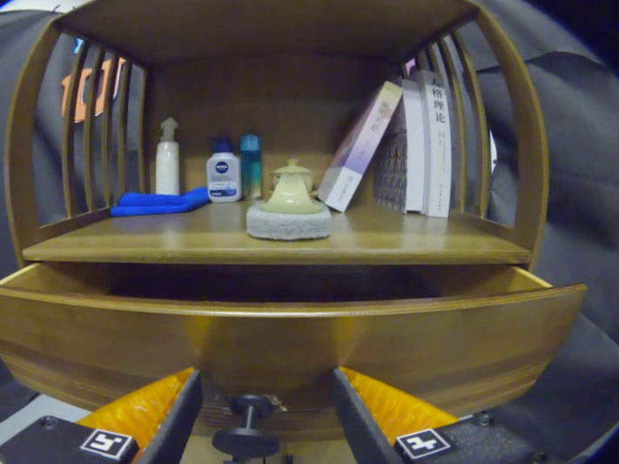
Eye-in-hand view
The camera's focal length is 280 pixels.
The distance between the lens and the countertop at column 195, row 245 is 0.209 metres.
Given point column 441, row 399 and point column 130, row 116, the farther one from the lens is point column 130, row 116.
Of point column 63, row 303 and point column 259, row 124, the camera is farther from point column 259, row 124.
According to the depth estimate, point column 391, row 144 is 0.439 metres from the camera.
